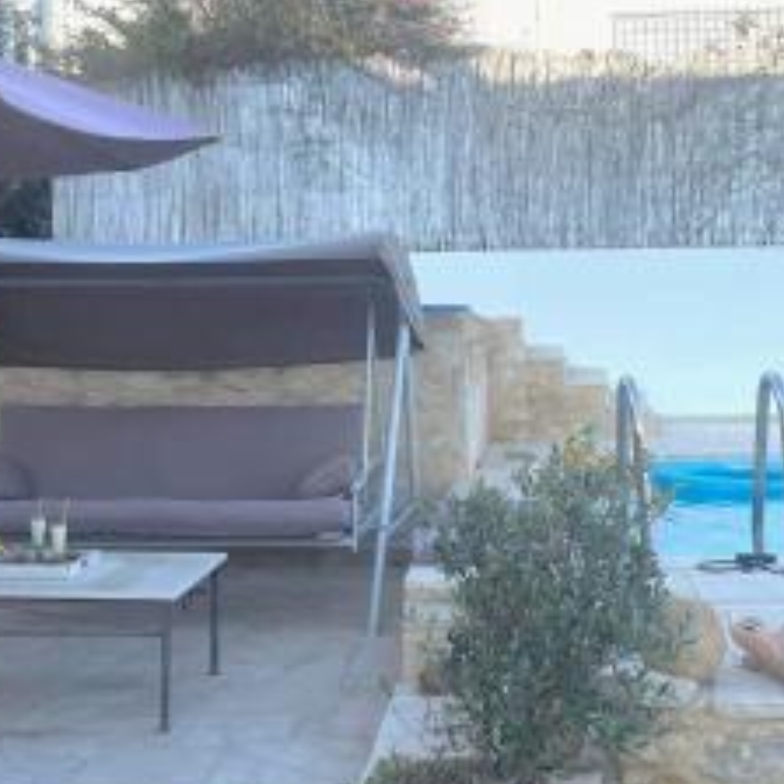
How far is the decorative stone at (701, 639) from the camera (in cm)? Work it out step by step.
Edges: (697, 598), (697, 682)
True size: about 18.5 cm
Size in the image = 682 - 598 = 84 px
Focal length: about 1580 px
Depth = focal length * true size / size in the image = 1580 * 18.5 / 84 = 348.0 cm
